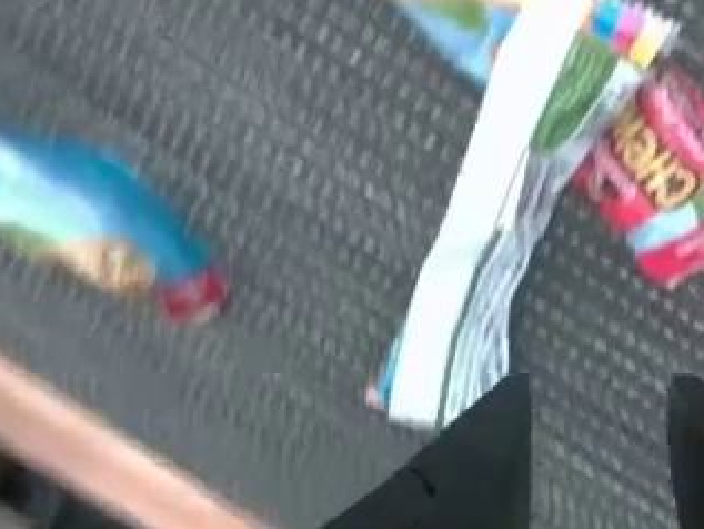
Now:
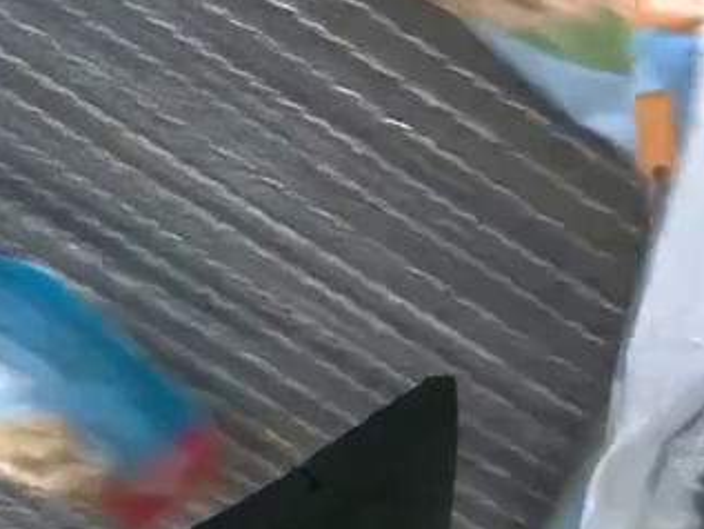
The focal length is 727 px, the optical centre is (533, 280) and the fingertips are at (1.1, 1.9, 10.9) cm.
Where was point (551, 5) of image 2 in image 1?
out of view
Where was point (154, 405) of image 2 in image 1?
[183, 243]
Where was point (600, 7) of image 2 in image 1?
out of view
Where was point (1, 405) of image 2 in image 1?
[88, 227]
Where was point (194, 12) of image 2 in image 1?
out of view
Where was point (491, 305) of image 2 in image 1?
[413, 179]
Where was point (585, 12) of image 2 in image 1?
out of view
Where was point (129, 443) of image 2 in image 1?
[166, 263]
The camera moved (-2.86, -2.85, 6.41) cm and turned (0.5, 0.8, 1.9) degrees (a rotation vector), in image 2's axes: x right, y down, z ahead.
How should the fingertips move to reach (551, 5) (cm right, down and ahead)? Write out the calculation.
Same point in image 1: out of view, so can't triangulate
Depth ≈ 9.8 cm
Right of the camera = (x - centre x) * depth / focal length = (551 - 533) * 9.8 / 727 = 0.2 cm
Down from the camera = (y - centre y) * depth / focal length = (5 - 280) * 9.8 / 727 = -3.7 cm
Offset = (right, down, depth) - fingertips = (0.2, -3.7, 9.8) - (1.1, 1.9, 10.9) = (-0.9, -5.6, -1.1) cm
If I closed now, would that point be between the fingertips? no
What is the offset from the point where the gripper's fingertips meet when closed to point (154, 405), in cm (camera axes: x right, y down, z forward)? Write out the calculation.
Same point in image 1: (183, 243)
Lens distortion: small
Without the rotation = (183, 243) rotated by (-0.5, -0.8, -1.9) degrees = (170, 261)
Disparity in y = 261 - 405 = -144 px
Pixels from centre = 261 - 280 = -19 px
Depth = (focal length * move down - pixels from centre * move ahead) / disparity = (727 * (-2.85) - (-19) * 6.41) / (-144) = (-2071.95 - (-121.79)) / (-144) = -1950.16 / (-144) = 13.5 cm
Right of the camera = (x - centre x) * depth / focal length = (154 - 533) * 13.5 / 727 = -7.0 cm
Down from the camera = (y - centre y) * depth / focal length = (405 - 280) * 13.5 / 727 = 2.3 cm
Offset = (right, down, depth) - fingertips = (-7.0, 2.3, 13.5) - (1.1, 1.9, 10.9) = (-8.1, 0.4, 2.6) cm
If I closed now, would that point be between the fingertips? no
